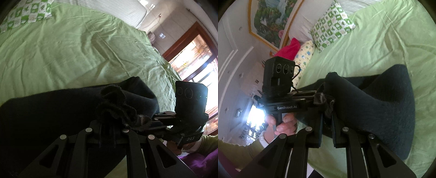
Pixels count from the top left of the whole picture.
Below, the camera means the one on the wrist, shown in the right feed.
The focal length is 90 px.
Input: Give the depth of the yellow pillow @ (305,54) relative to the camera. I need it in mm.
Output: That's 644 mm.
Input: dist the spot at pixel (329,39) to the spot at pixel (316,139), in mm?
Output: Around 547 mm.
Input: I want to know how far the red cloth @ (289,49) is from the camera. I need it in mm.
Output: Around 625 mm.
